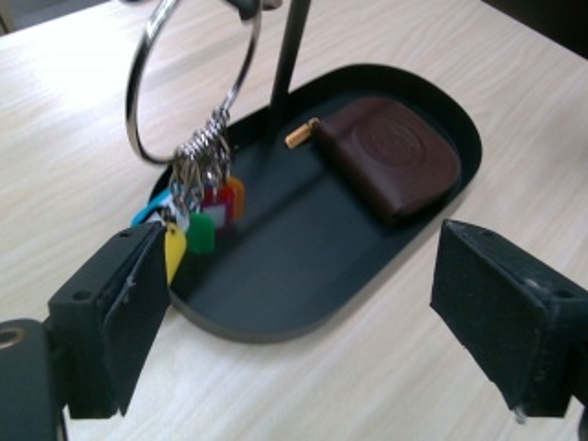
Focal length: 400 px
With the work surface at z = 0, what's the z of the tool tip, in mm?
155 mm
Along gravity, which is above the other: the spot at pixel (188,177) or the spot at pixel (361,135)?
The spot at pixel (188,177)
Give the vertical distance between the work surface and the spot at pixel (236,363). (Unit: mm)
0 mm
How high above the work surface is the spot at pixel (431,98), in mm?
19 mm
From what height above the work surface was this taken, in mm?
254 mm
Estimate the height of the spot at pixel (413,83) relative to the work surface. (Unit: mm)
24 mm
